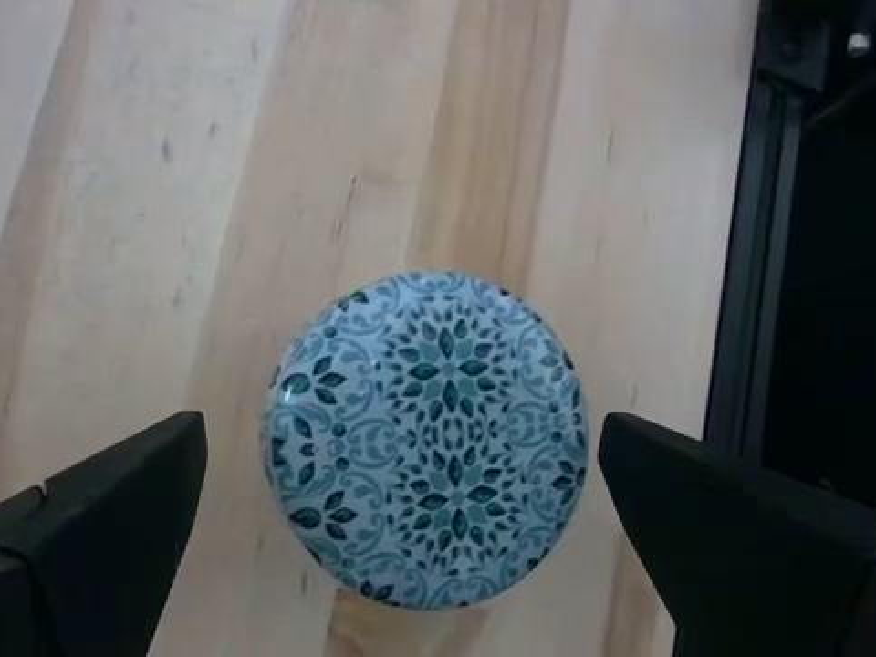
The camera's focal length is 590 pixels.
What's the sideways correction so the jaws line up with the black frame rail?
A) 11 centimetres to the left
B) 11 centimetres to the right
B
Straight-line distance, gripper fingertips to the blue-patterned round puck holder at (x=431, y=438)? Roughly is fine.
1 centimetre
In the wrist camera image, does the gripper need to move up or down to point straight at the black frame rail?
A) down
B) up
B
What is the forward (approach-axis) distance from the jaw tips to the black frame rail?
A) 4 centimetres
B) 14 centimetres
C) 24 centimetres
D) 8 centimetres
D
